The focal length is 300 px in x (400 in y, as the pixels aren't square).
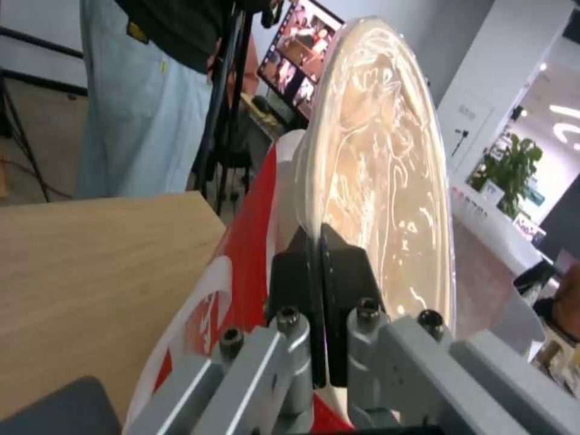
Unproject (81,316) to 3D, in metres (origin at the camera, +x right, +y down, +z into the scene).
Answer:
(-0.248, 0.084, 0.346)

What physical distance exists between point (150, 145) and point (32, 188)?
39.41 inches

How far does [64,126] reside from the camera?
1.73 metres

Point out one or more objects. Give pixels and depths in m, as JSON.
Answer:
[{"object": "round container", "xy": [380, 169], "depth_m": 0.222}]

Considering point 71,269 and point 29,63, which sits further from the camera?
point 29,63

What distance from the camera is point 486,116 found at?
392.1cm

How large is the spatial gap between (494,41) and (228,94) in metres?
4.25

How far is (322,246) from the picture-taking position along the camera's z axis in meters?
0.13

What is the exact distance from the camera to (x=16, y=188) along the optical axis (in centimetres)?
130.0

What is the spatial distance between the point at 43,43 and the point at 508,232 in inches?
95.71

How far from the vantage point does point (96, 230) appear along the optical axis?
435mm

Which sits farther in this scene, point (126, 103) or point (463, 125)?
point (463, 125)

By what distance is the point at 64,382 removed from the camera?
29.7 centimetres

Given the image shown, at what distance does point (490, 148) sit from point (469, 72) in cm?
84.0

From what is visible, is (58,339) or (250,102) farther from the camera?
(250,102)

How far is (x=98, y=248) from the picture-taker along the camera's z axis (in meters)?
0.42

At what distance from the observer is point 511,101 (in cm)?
378.2

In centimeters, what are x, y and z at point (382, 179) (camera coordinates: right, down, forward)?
(7.0, -2.4, 22.3)
